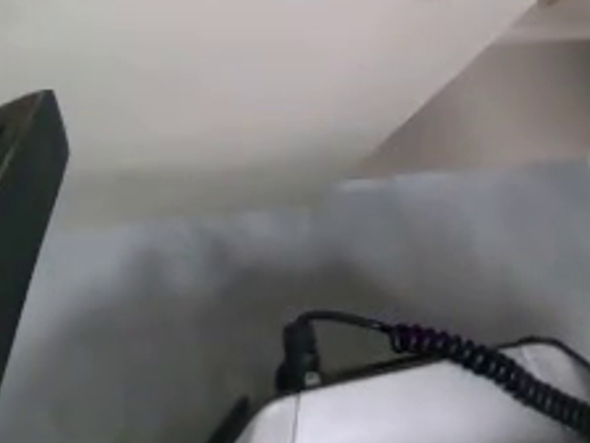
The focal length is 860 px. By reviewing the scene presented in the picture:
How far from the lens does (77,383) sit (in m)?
0.773

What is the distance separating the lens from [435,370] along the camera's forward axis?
616 millimetres

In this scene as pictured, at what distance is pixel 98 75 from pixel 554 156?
592mm

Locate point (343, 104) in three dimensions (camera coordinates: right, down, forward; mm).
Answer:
(24, -59, 426)

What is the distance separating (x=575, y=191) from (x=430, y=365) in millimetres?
422

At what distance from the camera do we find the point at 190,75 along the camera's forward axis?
0.349 m

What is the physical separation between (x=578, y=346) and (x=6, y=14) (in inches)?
30.67

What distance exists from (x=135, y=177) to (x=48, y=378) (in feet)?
1.109

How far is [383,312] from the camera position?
0.867m

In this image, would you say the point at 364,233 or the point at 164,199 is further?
the point at 364,233

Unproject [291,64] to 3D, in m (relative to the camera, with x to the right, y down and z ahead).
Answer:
(-0.002, -0.066, 0.356)

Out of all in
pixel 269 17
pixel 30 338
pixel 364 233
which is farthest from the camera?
pixel 364 233

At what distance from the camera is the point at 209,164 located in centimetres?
48.7

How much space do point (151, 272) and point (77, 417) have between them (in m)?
0.142

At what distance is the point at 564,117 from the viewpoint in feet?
2.713

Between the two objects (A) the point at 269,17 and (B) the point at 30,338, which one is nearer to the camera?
(A) the point at 269,17

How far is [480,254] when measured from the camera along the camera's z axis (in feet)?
2.974

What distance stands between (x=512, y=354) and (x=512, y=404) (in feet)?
0.125

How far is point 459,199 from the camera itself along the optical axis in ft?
2.994

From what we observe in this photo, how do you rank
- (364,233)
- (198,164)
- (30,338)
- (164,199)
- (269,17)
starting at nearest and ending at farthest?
(269,17) → (198,164) → (164,199) → (30,338) → (364,233)

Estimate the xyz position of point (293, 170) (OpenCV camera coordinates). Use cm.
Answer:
(-0.2, -3.3, 53.8)

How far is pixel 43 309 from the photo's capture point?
777 millimetres

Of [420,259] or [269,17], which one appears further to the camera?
[420,259]
